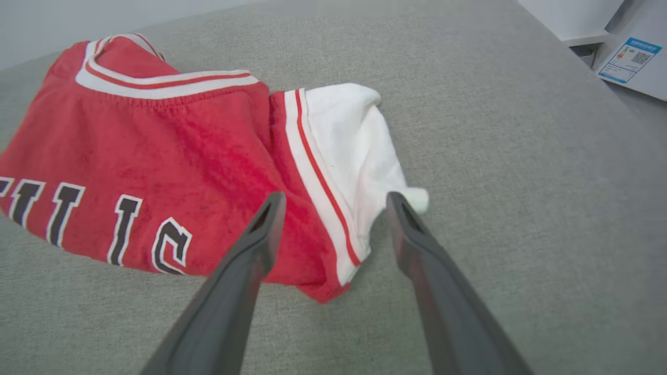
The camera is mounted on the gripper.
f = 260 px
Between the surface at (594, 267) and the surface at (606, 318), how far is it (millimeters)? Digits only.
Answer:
29
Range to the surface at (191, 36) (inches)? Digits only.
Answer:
12.1
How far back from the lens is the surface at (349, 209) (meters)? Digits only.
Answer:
0.161
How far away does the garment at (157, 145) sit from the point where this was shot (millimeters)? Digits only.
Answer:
149
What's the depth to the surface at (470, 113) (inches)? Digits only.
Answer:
8.2
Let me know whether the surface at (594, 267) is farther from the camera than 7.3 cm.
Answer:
yes
